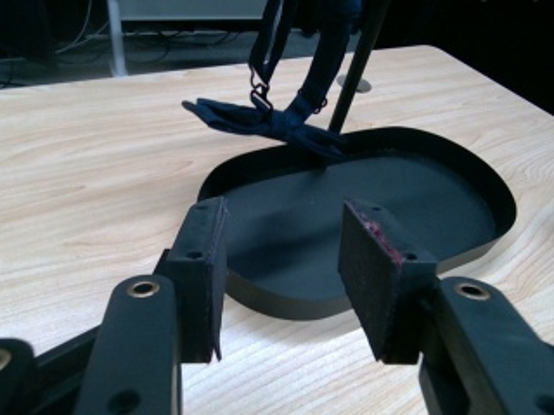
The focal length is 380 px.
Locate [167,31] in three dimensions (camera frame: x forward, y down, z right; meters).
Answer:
(1.909, -0.919, -0.576)

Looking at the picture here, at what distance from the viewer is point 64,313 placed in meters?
0.229

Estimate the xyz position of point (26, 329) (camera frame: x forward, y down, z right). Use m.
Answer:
(0.217, 0.075, -0.154)

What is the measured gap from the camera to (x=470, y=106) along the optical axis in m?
0.542

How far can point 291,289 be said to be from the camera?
0.902 feet

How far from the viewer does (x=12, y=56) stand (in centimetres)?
149.1

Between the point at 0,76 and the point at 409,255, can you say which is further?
the point at 0,76

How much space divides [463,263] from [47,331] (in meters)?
0.314

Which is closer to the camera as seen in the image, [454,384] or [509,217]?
[454,384]

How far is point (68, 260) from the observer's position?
25.5cm

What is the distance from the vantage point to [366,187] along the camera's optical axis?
37.1 cm

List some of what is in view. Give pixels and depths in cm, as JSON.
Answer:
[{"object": "tray", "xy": [288, 303], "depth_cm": 24.4}, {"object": "strap", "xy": [262, 121], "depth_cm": 23.3}]

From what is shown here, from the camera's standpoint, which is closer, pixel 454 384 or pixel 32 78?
pixel 454 384

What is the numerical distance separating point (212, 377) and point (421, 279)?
185mm

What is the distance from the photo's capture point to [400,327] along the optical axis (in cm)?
7.8

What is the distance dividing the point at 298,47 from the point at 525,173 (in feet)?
6.163

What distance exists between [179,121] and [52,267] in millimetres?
202

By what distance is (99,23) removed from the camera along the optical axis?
5.521ft
